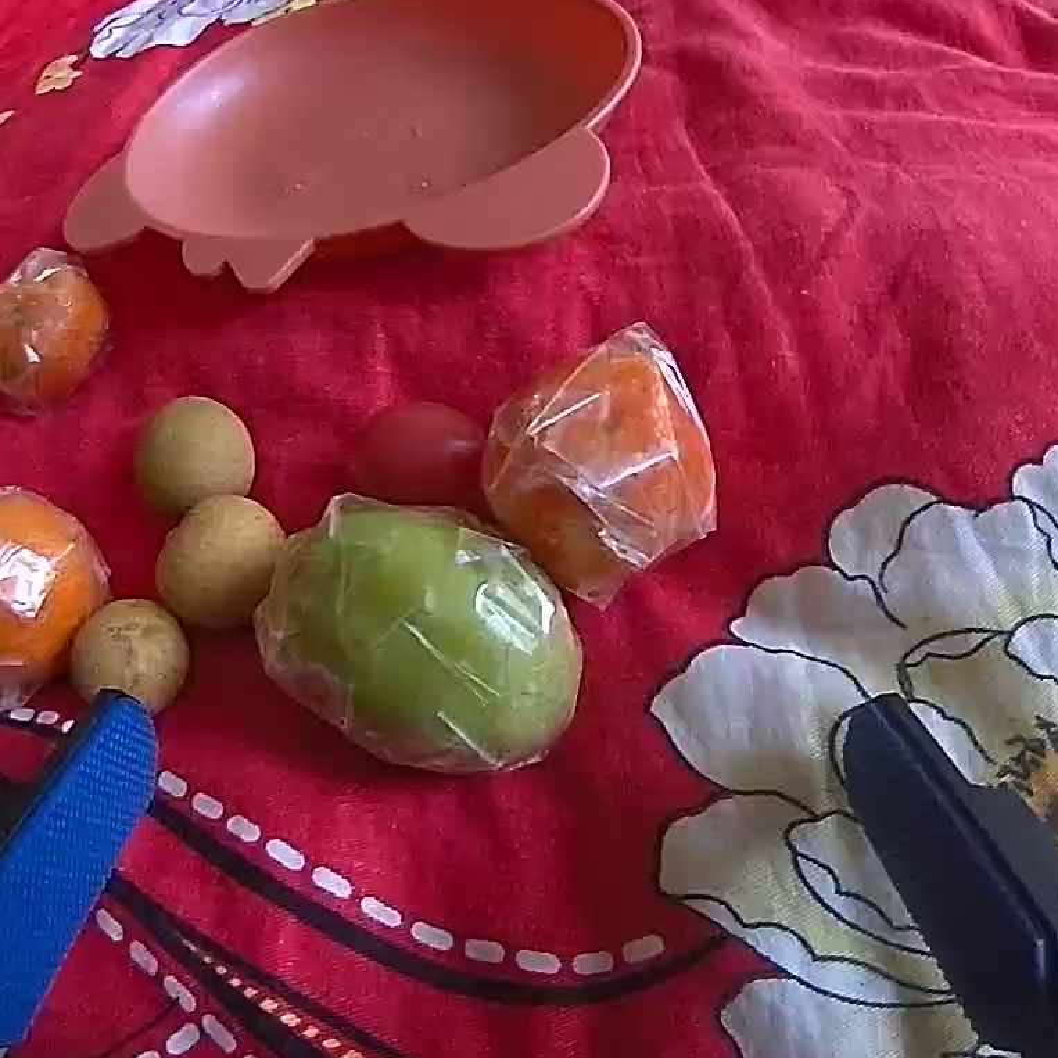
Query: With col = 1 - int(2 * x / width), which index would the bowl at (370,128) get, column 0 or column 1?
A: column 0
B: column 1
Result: B
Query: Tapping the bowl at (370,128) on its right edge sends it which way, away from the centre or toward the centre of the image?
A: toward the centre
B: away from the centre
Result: B
